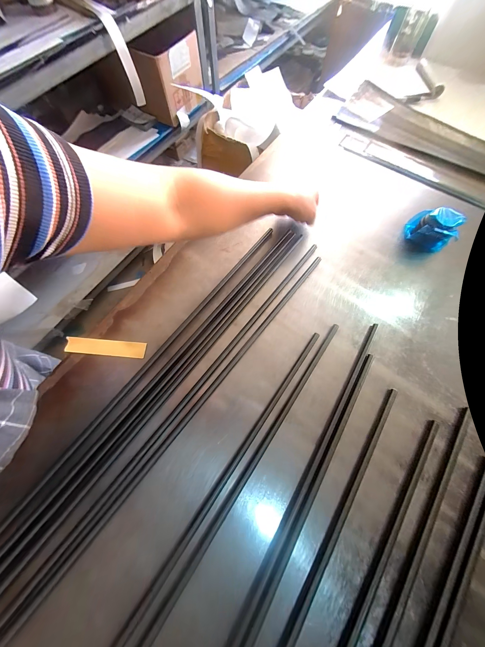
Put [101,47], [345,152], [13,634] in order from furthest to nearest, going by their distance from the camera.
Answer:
[101,47] > [345,152] > [13,634]

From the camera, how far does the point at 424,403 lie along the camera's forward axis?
0.345 metres

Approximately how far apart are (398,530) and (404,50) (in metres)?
1.270

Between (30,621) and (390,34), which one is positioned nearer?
(30,621)

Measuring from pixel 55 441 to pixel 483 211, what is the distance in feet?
3.174

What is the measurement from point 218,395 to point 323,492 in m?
0.207

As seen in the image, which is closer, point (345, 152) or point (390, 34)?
point (345, 152)

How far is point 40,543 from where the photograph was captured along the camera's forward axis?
284 millimetres

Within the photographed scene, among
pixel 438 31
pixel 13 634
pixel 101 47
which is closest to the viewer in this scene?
pixel 13 634

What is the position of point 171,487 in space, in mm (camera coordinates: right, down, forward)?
(-107, 247, 319)

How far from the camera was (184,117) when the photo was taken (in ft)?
3.824

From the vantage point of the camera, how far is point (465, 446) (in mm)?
323

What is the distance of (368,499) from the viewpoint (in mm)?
301

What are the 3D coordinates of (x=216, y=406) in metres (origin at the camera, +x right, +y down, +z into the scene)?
(-0.043, 0.138, 0.353)

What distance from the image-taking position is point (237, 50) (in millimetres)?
1496

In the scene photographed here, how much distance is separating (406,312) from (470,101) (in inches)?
30.57

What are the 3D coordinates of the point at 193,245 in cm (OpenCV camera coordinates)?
(-10.7, -16.8, 46.0)

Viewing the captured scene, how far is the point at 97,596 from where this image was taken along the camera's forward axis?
27.6cm

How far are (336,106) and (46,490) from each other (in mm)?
1074

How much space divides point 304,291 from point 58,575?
0.553 metres

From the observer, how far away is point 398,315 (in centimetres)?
39.6

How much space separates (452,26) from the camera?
0.647 metres
